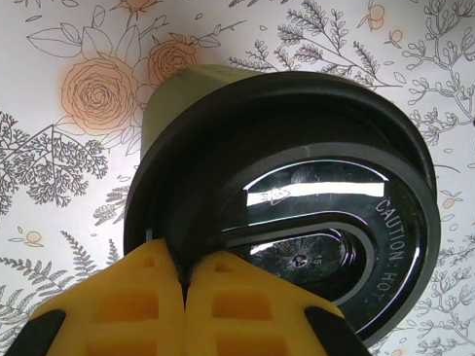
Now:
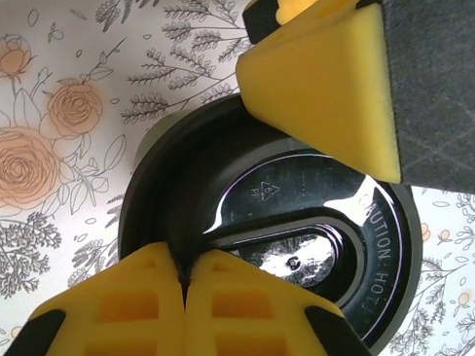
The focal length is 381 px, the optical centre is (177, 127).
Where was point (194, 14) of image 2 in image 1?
[310, 26]
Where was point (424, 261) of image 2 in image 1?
hidden
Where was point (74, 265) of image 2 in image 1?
[107, 199]
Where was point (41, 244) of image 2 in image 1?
[87, 170]
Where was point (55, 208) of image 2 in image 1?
[114, 144]
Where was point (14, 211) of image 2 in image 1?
[78, 131]
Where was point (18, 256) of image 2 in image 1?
[64, 172]
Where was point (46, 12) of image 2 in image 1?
out of view
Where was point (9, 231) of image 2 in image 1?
[66, 146]
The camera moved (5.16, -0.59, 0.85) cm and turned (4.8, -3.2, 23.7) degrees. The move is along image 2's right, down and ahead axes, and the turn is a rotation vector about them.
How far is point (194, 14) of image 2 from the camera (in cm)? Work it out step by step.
Same point in image 1: (310, 26)
Lens distortion: small
Corrected for the turn = (310, 26) rotated by (-4.8, 3.2, -23.7) degrees = (285, 9)
Shift in x = 285 - 194 = 91 px
Pixels from centre = 285 - 177 = 108 px
Depth = (focal length · move right - pixels from centre · move ahead) / shift = (381 · 5.16 - 108 · 0.85) / 91 = (1965.96 - 91.8) / 91 = 1874.16 / 91 = 20.6 cm
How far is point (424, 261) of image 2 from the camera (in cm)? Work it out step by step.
Same point in image 1: hidden, so can't triangulate
Depth ≈ 25.9 cm
